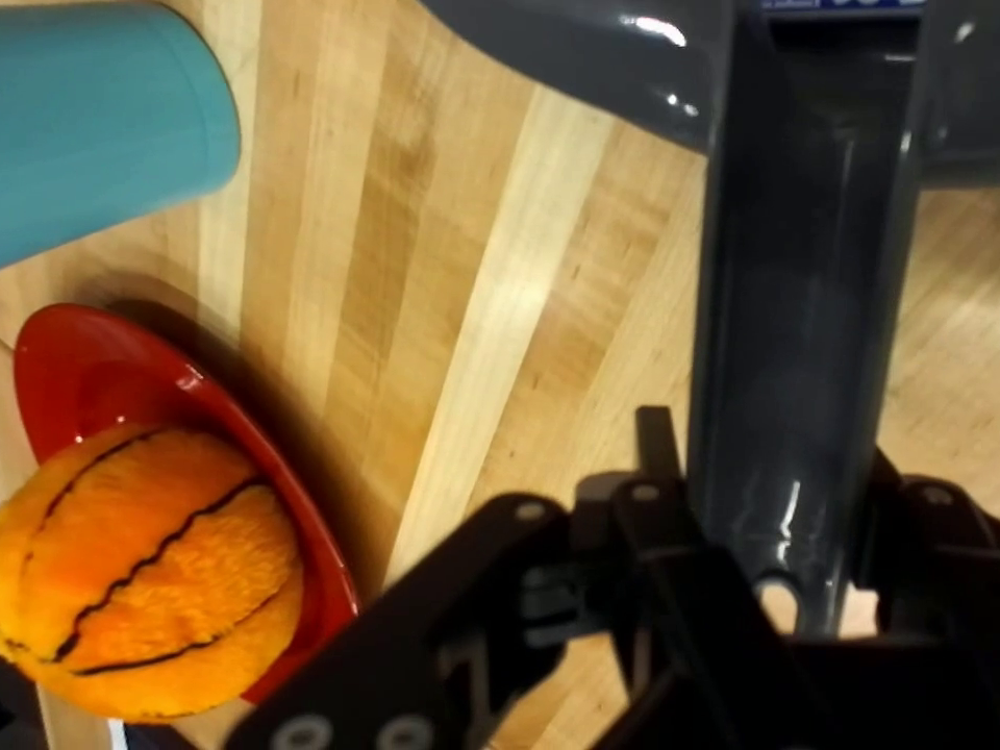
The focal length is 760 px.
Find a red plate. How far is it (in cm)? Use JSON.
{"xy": [102, 376], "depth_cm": 39.7}
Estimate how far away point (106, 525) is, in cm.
31.1
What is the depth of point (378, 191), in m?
0.266
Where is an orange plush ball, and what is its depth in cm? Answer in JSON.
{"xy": [139, 574], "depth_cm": 31.0}
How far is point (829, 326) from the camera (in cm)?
14.3
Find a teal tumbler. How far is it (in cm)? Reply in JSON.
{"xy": [89, 105], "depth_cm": 24.1}
